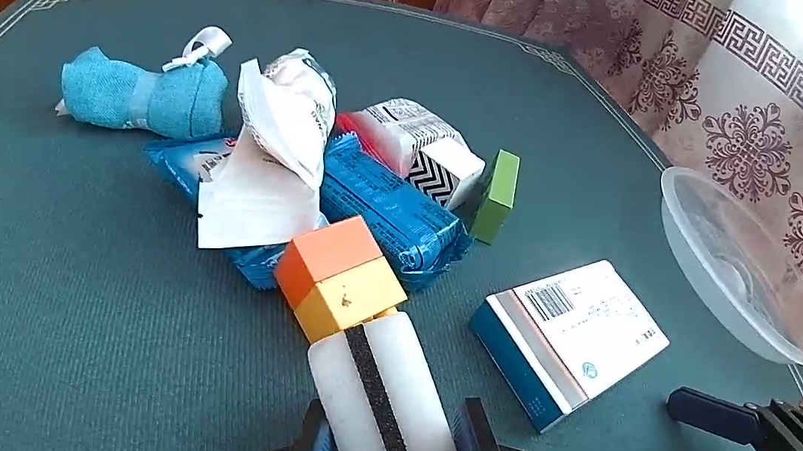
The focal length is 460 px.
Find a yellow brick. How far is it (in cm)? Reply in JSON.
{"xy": [349, 306], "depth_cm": 16.1}
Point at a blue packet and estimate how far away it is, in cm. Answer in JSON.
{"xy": [375, 209], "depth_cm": 20.7}
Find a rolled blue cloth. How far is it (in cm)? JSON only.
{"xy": [136, 93], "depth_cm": 20.7}
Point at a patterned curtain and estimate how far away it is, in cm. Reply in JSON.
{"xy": [733, 30], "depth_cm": 35.8}
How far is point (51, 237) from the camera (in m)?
0.168
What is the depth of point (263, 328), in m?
0.180
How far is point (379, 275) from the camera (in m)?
0.171
